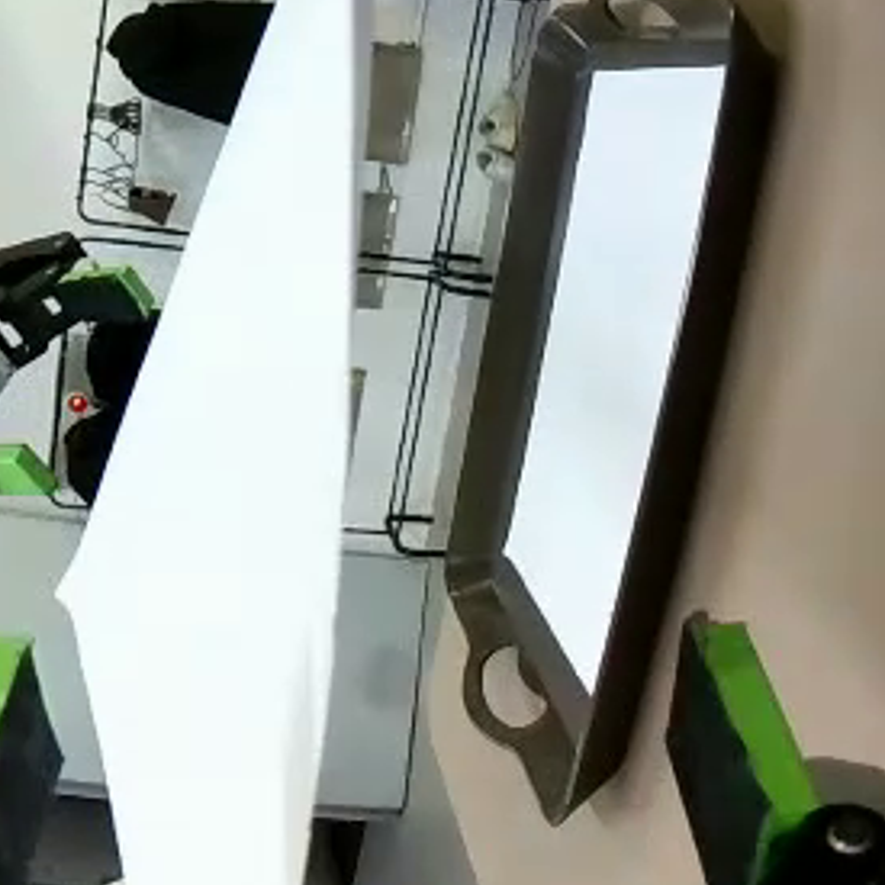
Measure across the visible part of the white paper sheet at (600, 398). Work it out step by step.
Real size ≈ 30.7 cm
Edge pixels: (557, 635), (661, 68)
Apparent size = √((661 - 557)² + (635 - 68)²) = 576 px
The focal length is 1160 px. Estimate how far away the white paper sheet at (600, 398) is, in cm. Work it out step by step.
Distance = focal length × real size / apparent size = 1160 × 30.7 / 576 = 61.8 cm
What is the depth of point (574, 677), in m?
0.575
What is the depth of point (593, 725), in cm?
48.6
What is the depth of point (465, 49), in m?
4.400
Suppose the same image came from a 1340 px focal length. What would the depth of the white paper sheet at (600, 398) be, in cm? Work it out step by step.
Distance = focal length × real size / apparent size = 1340 × 30.7 / 576 = 71.4 cm
